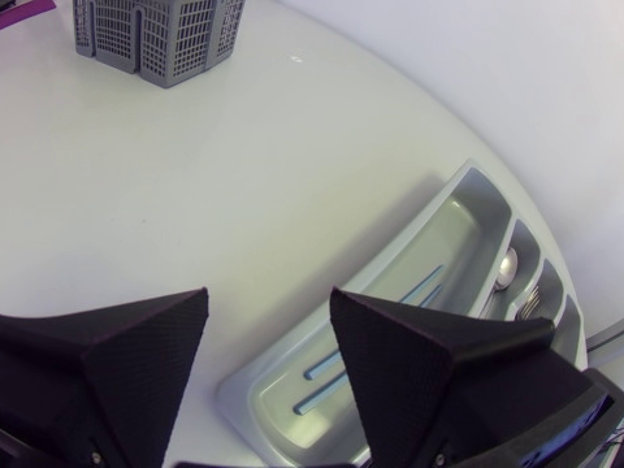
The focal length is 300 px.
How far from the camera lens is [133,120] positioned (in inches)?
9.48

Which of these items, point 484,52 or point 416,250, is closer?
point 416,250

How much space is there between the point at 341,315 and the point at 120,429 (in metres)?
0.08

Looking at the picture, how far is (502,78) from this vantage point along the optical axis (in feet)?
1.48

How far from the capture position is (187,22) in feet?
0.73

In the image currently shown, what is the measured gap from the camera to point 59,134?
19.9 centimetres

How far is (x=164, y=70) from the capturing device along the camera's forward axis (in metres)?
0.26

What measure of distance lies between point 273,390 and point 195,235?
12.2 centimetres

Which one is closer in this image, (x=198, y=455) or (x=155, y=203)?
(x=198, y=455)

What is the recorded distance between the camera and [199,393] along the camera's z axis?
0.15 metres

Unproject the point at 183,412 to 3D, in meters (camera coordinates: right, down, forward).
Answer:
(-0.072, 0.109, 0.141)

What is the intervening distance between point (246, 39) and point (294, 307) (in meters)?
0.45

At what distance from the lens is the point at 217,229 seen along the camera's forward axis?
8.46 inches

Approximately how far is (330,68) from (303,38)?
13.0 cm

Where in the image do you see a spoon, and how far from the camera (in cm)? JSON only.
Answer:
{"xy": [507, 268], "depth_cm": 29.0}

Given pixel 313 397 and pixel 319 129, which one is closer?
pixel 313 397

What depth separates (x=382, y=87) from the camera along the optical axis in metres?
0.47

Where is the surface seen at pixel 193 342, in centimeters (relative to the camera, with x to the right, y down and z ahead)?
(-4.2, 4.1, 9.7)
